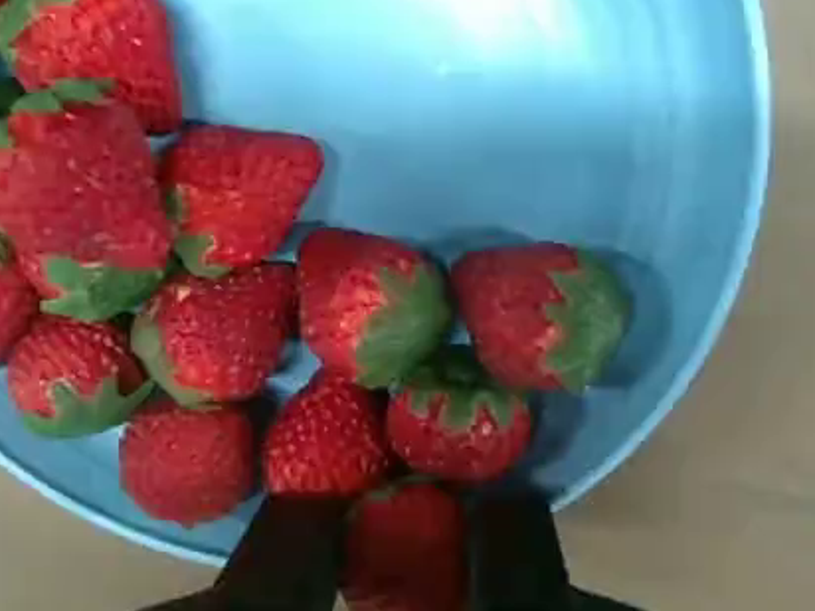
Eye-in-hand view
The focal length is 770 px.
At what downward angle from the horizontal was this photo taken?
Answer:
68°
